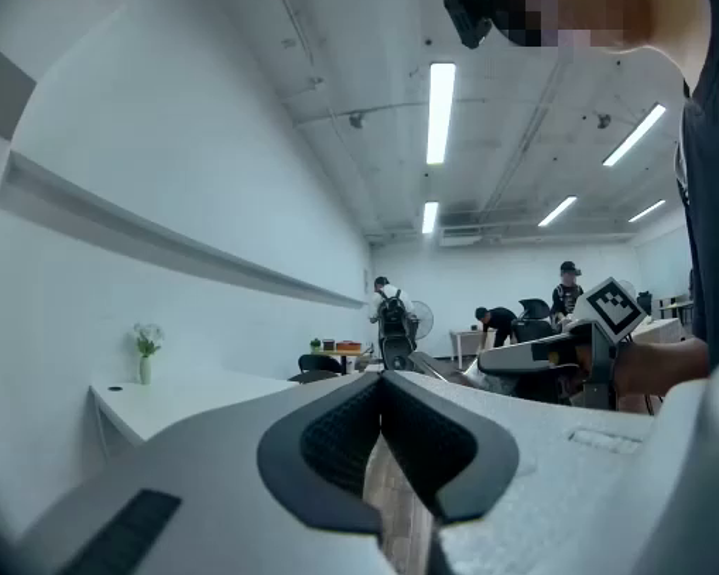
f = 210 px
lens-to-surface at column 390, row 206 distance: 12.3 feet
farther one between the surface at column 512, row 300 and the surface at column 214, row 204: the surface at column 512, row 300
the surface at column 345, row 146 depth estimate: 7.2 feet
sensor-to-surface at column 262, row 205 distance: 5.0 feet
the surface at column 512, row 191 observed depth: 10.5 feet
